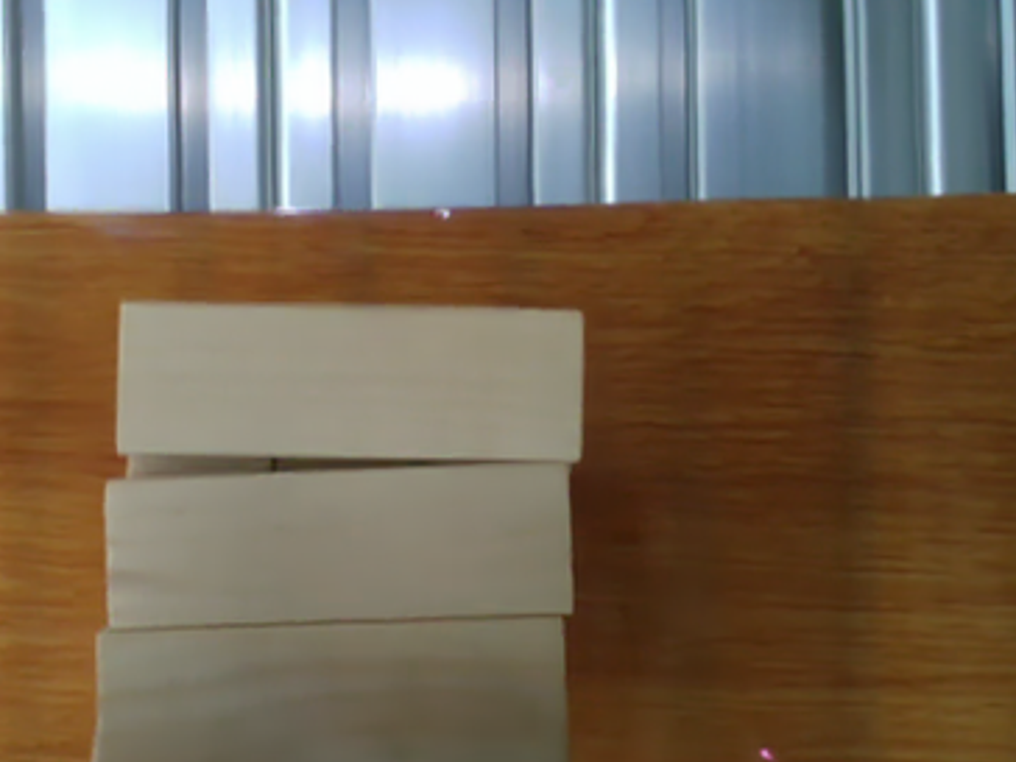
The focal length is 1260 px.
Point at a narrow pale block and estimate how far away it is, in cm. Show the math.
Location: (249, 381)
Edge pixels: (121, 376), (582, 385)
Apparent size = √((582 - 121)² + (385 - 376)²) = 461 px
True size ≈ 7.4 cm
Depth = focal length · true size / apparent size = 1260 · 7.4 / 461 = 20.2 cm
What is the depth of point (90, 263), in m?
0.304
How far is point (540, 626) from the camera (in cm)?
20.5
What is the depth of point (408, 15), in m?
0.309
